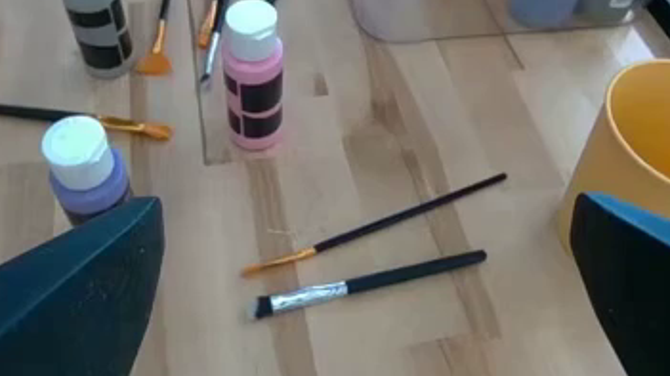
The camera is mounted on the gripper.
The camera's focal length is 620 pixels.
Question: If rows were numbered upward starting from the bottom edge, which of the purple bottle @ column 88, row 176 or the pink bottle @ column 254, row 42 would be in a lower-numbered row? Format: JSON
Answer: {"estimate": "the purple bottle"}

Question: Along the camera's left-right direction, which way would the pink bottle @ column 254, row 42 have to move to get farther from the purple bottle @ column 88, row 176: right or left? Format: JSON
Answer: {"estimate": "right"}

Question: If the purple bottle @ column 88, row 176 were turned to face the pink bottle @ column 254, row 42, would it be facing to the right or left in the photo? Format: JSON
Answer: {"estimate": "right"}

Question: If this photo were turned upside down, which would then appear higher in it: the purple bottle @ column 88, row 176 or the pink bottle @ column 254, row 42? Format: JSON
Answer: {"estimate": "the purple bottle"}

